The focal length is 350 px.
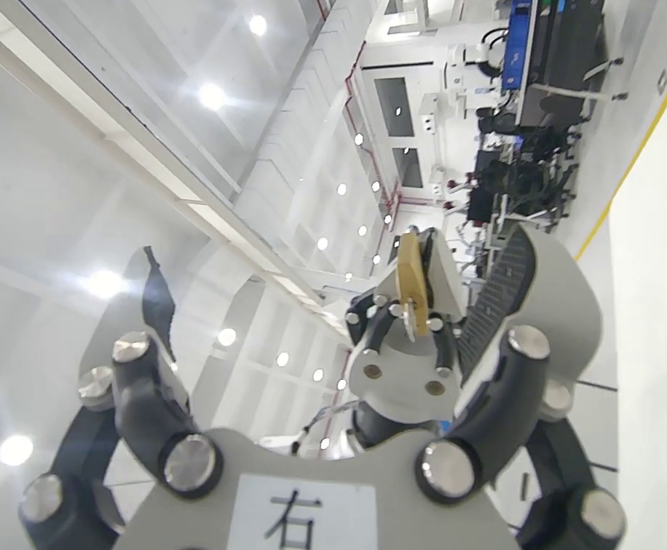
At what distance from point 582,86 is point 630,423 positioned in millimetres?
3258

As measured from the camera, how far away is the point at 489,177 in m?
4.993

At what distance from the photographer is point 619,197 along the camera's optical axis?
0.504m

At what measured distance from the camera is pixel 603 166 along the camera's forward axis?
10.340ft

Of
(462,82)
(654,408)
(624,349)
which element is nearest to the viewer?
(654,408)

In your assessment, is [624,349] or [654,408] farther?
[624,349]

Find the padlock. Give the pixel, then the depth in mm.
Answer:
[409, 277], 179 mm

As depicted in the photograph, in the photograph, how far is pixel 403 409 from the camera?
0.792ft

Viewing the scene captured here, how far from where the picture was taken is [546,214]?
4875 mm

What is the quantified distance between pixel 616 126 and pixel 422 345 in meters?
3.684

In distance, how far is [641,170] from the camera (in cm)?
43.5

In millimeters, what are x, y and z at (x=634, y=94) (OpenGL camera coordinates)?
(2186, 1282, -2371)

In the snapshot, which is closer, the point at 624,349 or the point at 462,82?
the point at 624,349

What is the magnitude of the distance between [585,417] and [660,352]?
6.245 feet

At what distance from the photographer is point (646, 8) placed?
2059mm

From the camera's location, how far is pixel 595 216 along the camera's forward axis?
3311mm

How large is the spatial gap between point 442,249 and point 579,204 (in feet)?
15.296

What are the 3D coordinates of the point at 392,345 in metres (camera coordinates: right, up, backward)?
(0.037, -0.042, -0.226)
